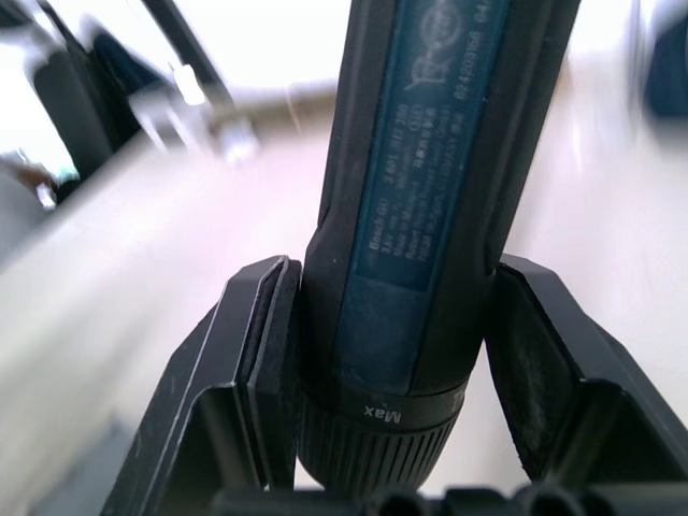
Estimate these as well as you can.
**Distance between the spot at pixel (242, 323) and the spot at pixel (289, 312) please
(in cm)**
~0.9 centimetres

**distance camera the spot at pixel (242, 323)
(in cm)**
~6.5 centimetres

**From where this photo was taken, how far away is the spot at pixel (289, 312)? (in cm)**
~7.1 centimetres

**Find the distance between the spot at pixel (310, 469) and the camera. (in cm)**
~9.4 centimetres

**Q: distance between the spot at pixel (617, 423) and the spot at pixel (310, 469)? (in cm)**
~6.4 centimetres

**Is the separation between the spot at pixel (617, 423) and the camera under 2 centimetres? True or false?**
false

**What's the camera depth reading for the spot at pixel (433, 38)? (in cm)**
~5.7 centimetres

